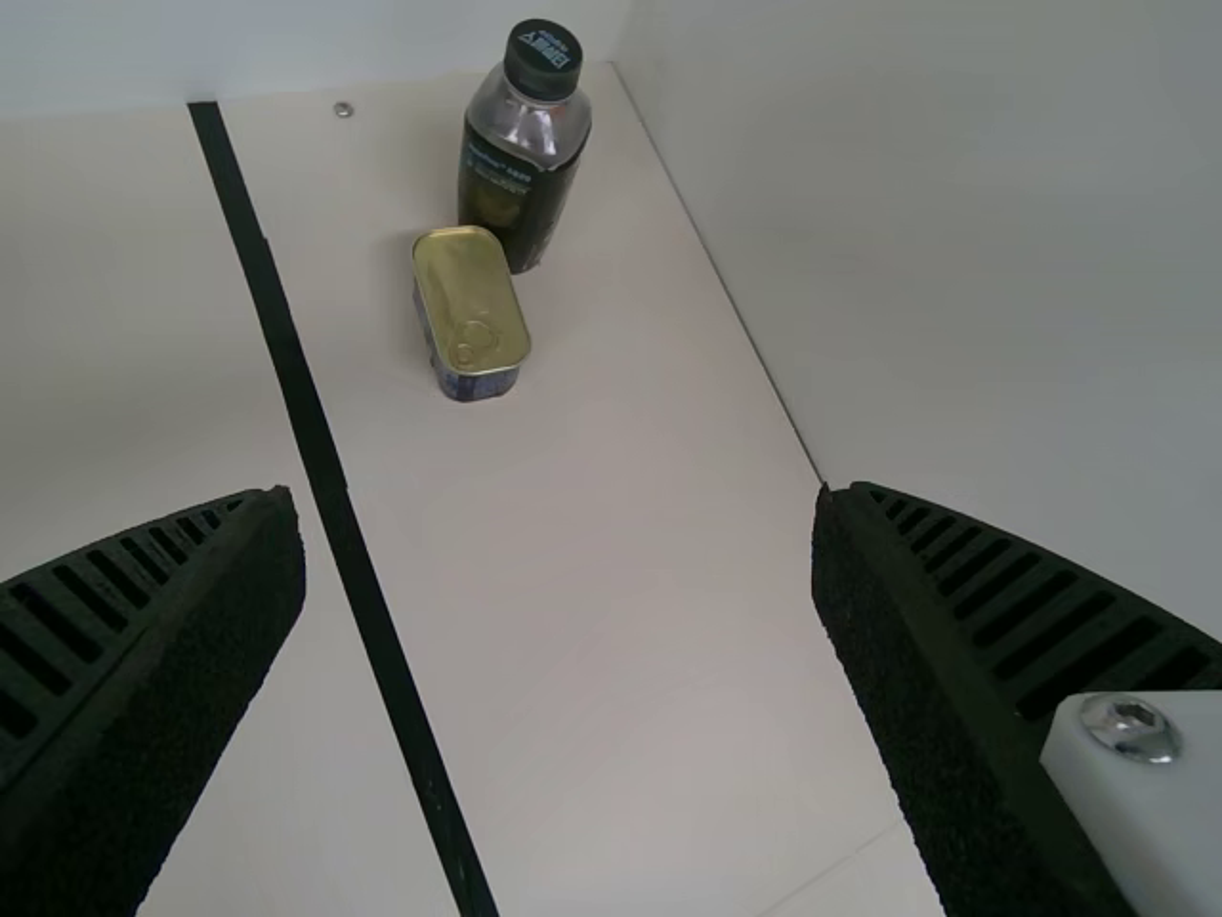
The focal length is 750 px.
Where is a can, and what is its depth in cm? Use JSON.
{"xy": [468, 310], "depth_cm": 45.0}
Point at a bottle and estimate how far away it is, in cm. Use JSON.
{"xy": [527, 115], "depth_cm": 39.9}
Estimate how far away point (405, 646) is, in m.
0.416
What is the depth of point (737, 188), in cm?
53.1
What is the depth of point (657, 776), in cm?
42.6
